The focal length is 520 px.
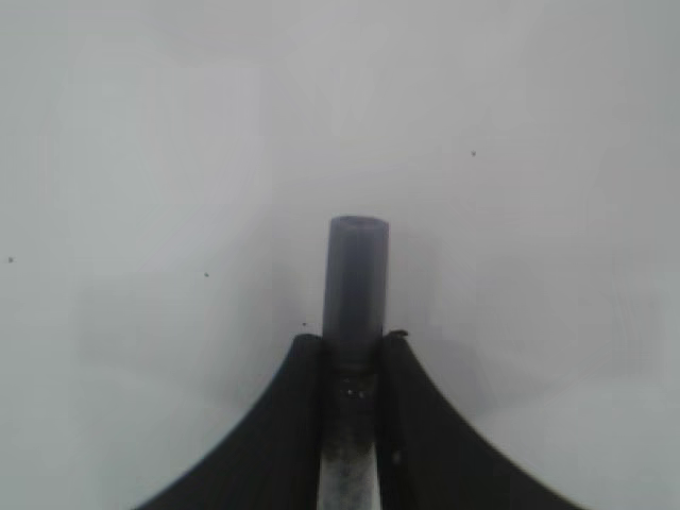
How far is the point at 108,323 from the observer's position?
0.138 meters

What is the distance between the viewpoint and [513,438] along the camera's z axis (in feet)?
0.441

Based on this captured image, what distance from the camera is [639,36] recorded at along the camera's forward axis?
0.125 metres

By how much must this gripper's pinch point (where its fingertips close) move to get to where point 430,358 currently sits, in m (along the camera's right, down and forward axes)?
(0.021, -0.001, 0.014)

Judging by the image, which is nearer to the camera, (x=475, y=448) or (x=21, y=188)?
(x=475, y=448)

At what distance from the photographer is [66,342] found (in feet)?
0.457

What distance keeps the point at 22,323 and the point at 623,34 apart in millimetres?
168

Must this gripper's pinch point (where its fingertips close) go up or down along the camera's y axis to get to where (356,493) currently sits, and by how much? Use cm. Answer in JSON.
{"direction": "down", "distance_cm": 2.2}

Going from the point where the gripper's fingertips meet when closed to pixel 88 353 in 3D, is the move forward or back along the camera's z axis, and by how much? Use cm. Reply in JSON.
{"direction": "forward", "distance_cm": 1.9}

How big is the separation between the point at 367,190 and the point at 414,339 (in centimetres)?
4.0

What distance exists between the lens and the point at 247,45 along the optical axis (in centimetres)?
13.1

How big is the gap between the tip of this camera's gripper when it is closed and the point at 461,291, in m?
0.036

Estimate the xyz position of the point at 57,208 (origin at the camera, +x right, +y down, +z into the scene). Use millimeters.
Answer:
(-73, -7, 137)

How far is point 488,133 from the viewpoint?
0.129m

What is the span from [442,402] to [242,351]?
0.064 metres

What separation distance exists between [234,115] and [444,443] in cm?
9.3

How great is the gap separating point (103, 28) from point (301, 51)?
0.050 metres

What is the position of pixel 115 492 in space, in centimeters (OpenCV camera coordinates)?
(-6.0, 6.8, 14.2)

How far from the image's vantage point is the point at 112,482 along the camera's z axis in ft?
0.464

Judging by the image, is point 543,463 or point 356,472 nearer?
point 356,472

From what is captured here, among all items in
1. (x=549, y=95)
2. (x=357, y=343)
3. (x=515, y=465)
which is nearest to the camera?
(x=515, y=465)

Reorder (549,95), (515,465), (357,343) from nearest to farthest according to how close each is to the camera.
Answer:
(515,465) < (357,343) < (549,95)

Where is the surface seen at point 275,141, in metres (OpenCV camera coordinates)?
(-0.016, -0.024, 0.132)

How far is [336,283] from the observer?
101 mm

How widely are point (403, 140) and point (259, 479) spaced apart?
0.088 m

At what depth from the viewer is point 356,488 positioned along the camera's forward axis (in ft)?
0.358

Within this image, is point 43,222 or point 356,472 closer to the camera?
point 356,472
